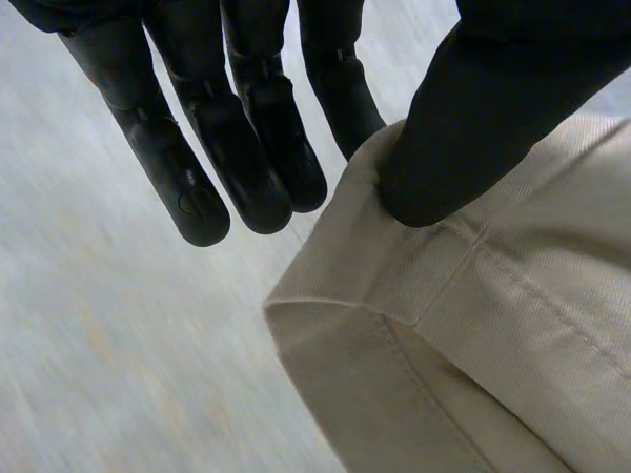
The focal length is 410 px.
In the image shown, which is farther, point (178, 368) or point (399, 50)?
point (399, 50)

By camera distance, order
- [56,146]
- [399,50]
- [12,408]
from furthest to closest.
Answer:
[399,50]
[56,146]
[12,408]

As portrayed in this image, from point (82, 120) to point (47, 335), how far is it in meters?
0.379

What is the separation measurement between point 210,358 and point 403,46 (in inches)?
28.95

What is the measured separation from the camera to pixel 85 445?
0.551 metres

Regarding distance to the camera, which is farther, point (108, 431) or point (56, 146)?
point (56, 146)

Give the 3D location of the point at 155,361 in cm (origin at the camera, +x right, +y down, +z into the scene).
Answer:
(-23.4, 18.2, 59.9)

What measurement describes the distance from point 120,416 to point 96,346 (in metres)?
0.107

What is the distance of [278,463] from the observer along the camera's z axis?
0.567 m

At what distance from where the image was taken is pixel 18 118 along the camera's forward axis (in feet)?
2.357

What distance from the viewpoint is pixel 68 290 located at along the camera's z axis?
622 mm

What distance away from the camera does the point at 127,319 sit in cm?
61.6

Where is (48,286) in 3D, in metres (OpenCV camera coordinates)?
(-0.405, 0.076, 0.621)

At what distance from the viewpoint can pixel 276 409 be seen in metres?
0.592

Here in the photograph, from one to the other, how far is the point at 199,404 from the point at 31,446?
222 millimetres

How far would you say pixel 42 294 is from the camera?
615 mm

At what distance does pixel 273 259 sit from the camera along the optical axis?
26.59 inches

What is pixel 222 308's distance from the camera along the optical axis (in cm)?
63.7

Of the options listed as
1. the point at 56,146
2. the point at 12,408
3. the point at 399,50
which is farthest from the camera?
the point at 399,50

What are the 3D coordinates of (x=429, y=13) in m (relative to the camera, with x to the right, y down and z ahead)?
(0.258, -0.507, 0.931)

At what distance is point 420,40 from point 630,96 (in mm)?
477

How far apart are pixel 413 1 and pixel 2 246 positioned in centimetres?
95.2

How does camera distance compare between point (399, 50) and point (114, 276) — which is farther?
point (399, 50)
